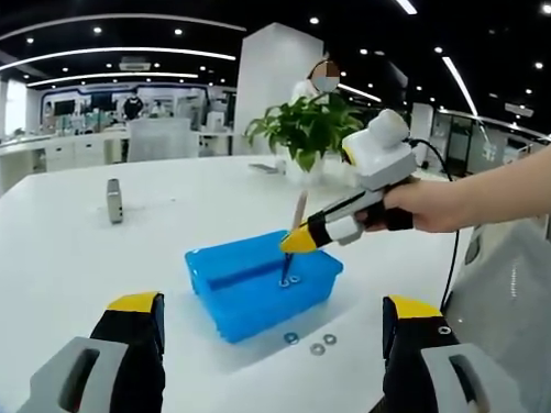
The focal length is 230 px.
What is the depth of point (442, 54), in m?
2.543
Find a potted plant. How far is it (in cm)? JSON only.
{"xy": [310, 126], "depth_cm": 68.3}
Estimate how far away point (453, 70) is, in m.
2.739
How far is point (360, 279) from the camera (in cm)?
32.5
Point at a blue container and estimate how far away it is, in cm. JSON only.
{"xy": [237, 275], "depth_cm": 30.7}
